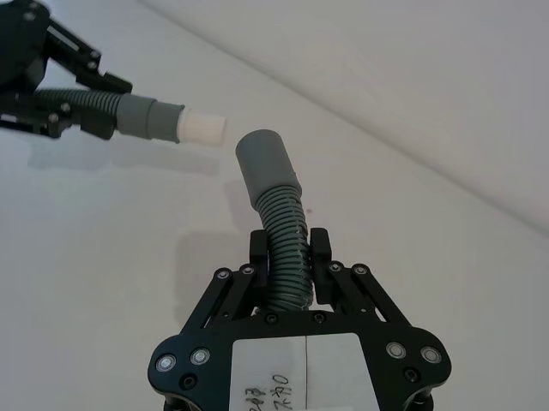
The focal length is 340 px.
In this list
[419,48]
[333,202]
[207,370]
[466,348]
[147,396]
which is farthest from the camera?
[419,48]

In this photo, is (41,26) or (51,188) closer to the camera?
(41,26)

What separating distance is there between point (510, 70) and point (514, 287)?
0.188 m

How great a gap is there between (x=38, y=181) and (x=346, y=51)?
31.1cm

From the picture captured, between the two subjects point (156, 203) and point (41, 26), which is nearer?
point (41, 26)

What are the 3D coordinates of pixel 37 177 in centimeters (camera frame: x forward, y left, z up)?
(24.0, 17.2, 2.0)

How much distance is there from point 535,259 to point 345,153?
17.0cm

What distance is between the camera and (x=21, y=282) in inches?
7.74

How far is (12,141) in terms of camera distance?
25.6cm

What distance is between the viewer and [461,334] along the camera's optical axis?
0.214m

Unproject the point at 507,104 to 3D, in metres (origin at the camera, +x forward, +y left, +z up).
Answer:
(0.308, -0.214, 0.093)

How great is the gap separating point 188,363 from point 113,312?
116 millimetres

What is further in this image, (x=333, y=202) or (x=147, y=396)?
(x=333, y=202)

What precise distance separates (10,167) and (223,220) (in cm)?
16.0

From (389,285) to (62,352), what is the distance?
199 mm

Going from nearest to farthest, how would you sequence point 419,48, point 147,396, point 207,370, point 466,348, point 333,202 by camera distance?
point 207,370
point 147,396
point 466,348
point 333,202
point 419,48

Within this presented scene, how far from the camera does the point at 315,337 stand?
10.7cm

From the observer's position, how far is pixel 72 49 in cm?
19.5

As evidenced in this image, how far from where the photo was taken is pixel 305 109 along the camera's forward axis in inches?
12.90

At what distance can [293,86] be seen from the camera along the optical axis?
349 millimetres

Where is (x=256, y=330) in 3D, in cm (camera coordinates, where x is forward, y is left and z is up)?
(11.1, 0.7, -4.1)

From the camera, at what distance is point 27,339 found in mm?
180

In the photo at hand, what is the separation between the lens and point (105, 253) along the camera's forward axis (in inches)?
8.42
